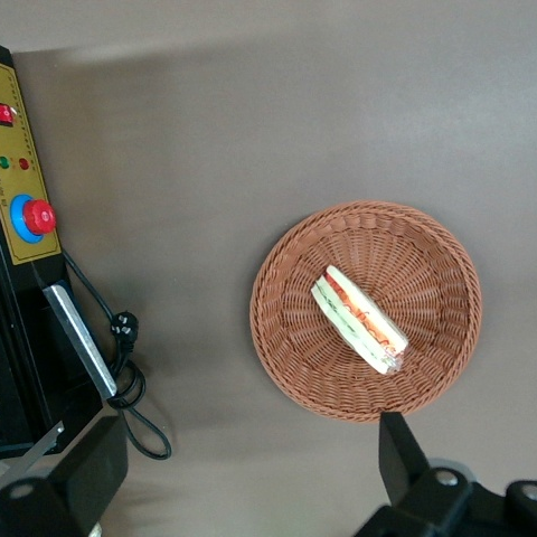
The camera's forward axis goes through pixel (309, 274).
How is the sandwich positioned relative to the camera? Give its x, y, z in inches, where the axes are x forward, y left, z up.
20.3, -2.2, -2.2

